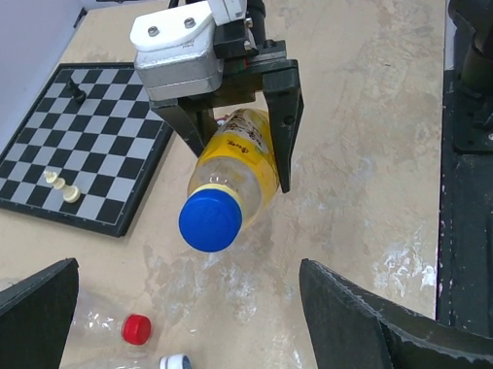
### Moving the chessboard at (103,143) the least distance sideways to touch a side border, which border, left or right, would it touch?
Left.

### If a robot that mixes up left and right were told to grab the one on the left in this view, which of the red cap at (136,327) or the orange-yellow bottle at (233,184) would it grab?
The orange-yellow bottle.

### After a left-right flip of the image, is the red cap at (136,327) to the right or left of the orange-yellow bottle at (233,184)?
Right.

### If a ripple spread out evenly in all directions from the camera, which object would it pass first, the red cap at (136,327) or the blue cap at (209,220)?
The blue cap.

